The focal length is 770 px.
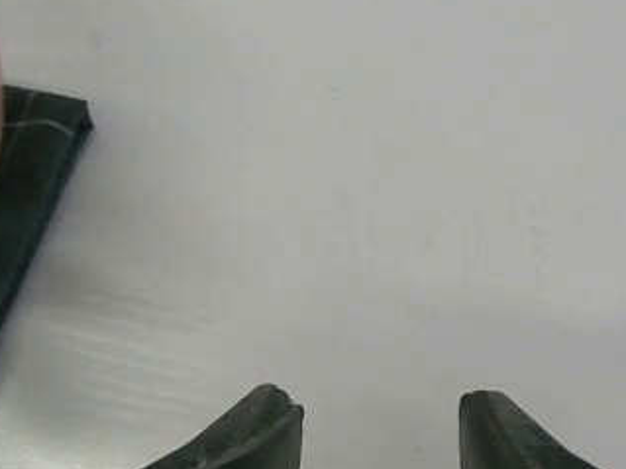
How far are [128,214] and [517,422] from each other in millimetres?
148

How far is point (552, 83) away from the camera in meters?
0.285

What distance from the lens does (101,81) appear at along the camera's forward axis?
0.255 metres

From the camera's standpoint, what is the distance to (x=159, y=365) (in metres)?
0.212

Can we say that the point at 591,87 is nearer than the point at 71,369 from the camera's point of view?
No

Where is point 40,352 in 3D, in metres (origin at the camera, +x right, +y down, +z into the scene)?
(-0.072, 0.032, 0.210)

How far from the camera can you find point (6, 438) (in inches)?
7.78

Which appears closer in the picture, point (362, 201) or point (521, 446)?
point (521, 446)

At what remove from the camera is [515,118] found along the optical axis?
10.77 inches

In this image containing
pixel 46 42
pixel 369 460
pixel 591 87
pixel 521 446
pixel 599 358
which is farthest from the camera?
pixel 591 87

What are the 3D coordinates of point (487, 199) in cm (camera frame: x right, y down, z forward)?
(5.8, -1.2, 25.5)

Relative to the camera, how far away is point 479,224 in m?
0.250

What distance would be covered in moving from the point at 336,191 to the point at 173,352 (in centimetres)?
7.3

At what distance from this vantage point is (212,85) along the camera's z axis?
10.25 inches

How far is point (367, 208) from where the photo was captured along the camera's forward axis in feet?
0.807

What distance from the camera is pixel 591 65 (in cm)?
29.2

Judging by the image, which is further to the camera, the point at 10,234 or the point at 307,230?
the point at 307,230

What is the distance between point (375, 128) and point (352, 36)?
1.54 inches

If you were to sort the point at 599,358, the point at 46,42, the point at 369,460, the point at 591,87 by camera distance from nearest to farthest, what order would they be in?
the point at 369,460, the point at 599,358, the point at 46,42, the point at 591,87

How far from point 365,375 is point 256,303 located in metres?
0.038

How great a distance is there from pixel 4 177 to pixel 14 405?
2.48 inches

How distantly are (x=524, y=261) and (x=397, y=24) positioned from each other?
0.101 m

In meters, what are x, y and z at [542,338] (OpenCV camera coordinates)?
(0.071, 0.032, 0.233)
